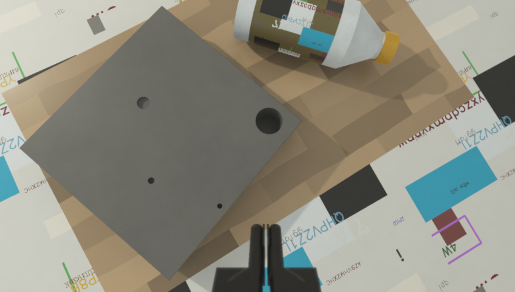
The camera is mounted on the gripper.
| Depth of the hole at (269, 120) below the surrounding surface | 3 cm |
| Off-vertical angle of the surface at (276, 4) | 72° |
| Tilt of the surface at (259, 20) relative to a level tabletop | 49° |
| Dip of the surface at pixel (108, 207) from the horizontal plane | 0° |
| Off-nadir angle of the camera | 10° |
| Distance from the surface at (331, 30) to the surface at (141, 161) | 20 cm |
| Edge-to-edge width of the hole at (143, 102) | 1 cm |
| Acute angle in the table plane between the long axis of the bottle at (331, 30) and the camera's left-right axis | 16° |
